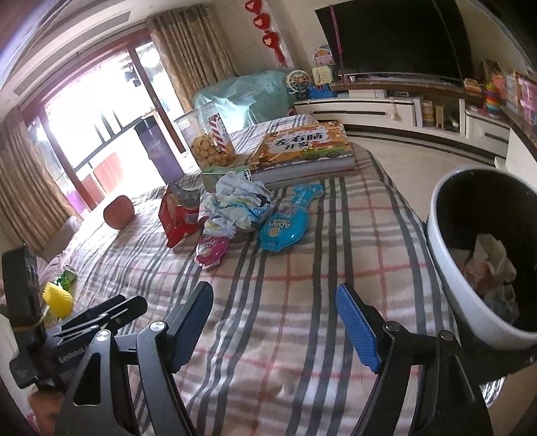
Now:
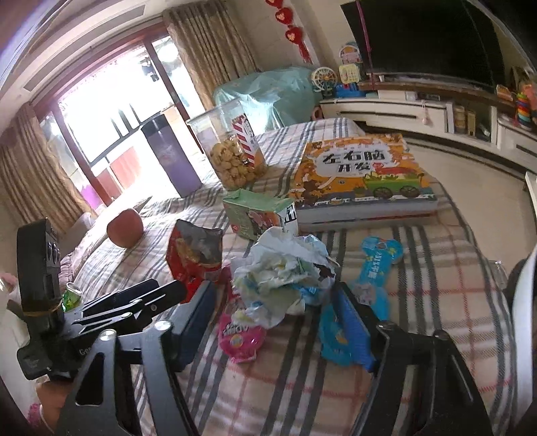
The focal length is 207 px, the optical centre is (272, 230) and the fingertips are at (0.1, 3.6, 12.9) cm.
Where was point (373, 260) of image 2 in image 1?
[299, 195]
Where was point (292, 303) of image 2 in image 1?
[241, 216]
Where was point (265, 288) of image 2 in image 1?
[224, 205]
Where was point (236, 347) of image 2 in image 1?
[206, 256]
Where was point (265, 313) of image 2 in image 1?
[223, 220]
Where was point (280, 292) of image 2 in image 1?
[233, 209]
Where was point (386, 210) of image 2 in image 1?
[315, 168]
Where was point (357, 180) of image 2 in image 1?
[297, 152]
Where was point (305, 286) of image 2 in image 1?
[250, 208]
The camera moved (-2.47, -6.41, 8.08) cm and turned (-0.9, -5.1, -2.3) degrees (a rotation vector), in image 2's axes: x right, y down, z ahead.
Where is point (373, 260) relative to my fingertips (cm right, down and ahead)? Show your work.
In image 1: (299, 195)
Lens distortion: small
Without the rotation = (299, 195) rotated by (0.9, 5.1, 2.3) degrees = (320, 193)
Disparity in y = 193 - 260 = -67 px
Pixels from centre = 193 - 230 = -37 px
Depth = (focal length × move down - pixels from centre × move ahead) / disparity = (207 × (-6.41) - (-37) × 8.08) / (-67) = (-1326.87 - (-298.96)) / (-67) = -1027.91 / (-67) = 15.3 cm
Right of the camera ≈ 8.2 cm
Down from the camera ≈ 2.5 cm
Offset = (right, down, depth) - fingertips = (8.2, 2.5, 15.3) - (0.1, 3.6, 12.9) = (8.1, -1.1, 2.4) cm
If I closed now, would that point be between the fingertips? no
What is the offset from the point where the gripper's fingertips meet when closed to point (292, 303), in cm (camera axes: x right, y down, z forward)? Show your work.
In image 1: (241, 216)
Lens distortion: small
Without the rotation = (241, 216) rotated by (0.9, 5.1, 2.3) degrees = (260, 212)
Disparity in y = 212 - 303 = -91 px
Pixels from centre = 212 - 230 = -18 px
Depth = (focal length × move down - pixels from centre × move ahead) / disparity = (207 × (-6.41) - (-18) × 8.08) / (-91) = (-1326.87 - (-145.44)) / (-91) = -1181.43 / (-91) = 13.0 cm
Right of the camera ≈ 1.3 cm
Down from the camera ≈ 4.8 cm
Offset = (right, down, depth) - fingertips = (1.3, 4.8, 13.0) - (0.1, 3.6, 12.9) = (1.2, 1.2, 0.1) cm
If I closed now, would that point be between the fingertips? maybe
